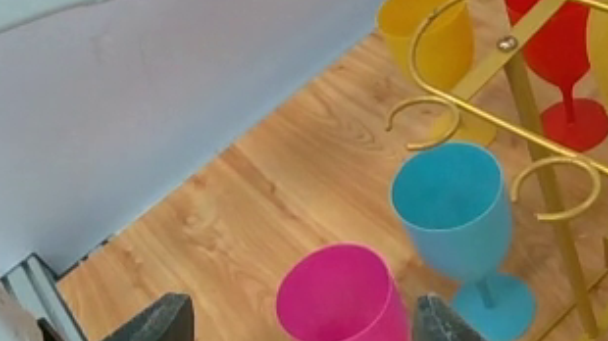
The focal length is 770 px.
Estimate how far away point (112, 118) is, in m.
0.909
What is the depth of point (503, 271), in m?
0.681
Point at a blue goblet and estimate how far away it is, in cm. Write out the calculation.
Pixel: (450, 196)
Opposite edges: (432, 266), (512, 222)
Span in pixels = √((512 - 432)² + (266 - 222)²) = 91 px
Real span ≈ 6.6 cm
Depth = focal length × real span / span in pixels = 770 × 6.6 / 91 = 55.8 cm
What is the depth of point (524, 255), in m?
0.682
